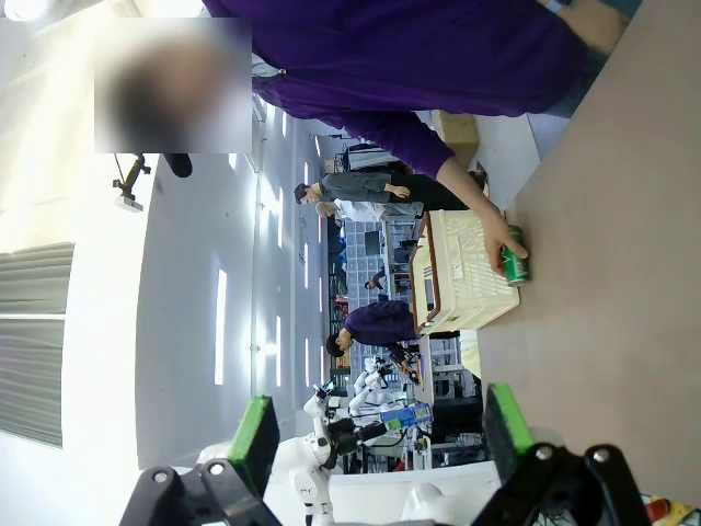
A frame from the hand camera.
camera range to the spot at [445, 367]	9.2 feet.
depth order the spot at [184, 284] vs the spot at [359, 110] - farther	The spot at [184, 284].
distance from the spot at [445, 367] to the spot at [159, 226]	7.2 feet.
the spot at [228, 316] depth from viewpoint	10.0 feet.
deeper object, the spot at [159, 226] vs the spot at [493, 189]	The spot at [493, 189].
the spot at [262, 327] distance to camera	12.0 feet.
